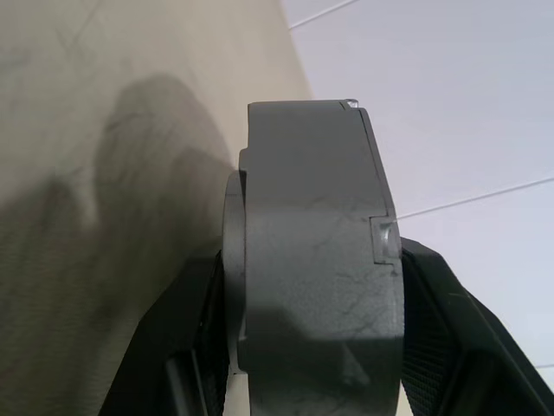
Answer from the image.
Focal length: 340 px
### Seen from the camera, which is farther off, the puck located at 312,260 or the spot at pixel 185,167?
spot at pixel 185,167

